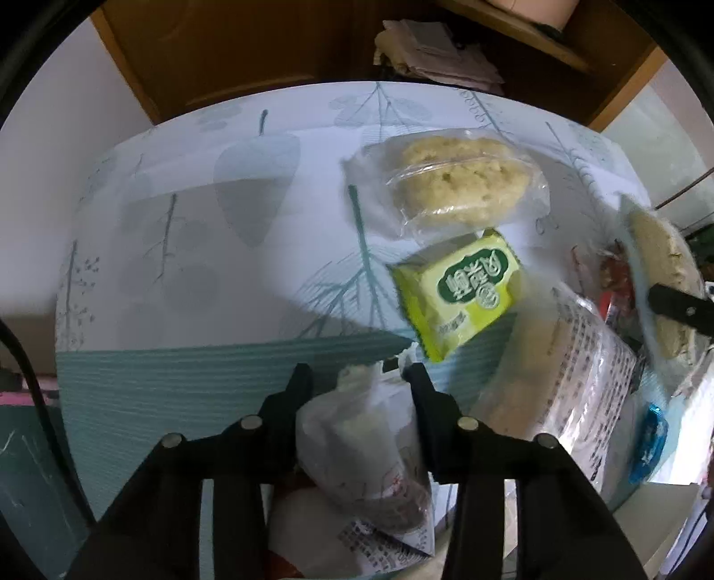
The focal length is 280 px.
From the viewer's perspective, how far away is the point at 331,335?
13.3 cm

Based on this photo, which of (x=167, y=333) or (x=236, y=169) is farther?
(x=236, y=169)

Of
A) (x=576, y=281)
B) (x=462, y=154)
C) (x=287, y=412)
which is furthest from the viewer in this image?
(x=576, y=281)

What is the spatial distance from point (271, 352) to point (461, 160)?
0.135 metres

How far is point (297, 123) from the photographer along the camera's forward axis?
15.9 centimetres

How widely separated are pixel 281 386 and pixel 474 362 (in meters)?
0.099

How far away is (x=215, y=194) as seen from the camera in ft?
0.476

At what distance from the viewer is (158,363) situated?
12.4 cm

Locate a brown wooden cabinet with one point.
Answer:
(232, 48)

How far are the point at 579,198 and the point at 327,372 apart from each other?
0.781 ft

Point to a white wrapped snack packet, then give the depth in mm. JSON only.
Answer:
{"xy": [357, 451], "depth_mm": 67}

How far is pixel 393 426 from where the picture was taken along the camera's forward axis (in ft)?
0.243

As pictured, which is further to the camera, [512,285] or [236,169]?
[236,169]

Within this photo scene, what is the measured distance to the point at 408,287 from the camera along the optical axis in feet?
0.420

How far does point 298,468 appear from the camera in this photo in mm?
74

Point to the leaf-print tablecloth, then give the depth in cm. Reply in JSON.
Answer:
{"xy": [201, 214], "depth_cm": 14.2}

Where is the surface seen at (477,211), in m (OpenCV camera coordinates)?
(0.061, -0.046, 0.122)

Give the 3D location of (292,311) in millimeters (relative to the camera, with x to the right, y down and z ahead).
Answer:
(-31, 4, 134)

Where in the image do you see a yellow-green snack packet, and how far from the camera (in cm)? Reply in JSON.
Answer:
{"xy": [464, 290], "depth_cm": 12.2}

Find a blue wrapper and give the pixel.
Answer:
(649,437)

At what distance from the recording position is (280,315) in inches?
5.24

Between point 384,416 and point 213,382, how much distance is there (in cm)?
9.6
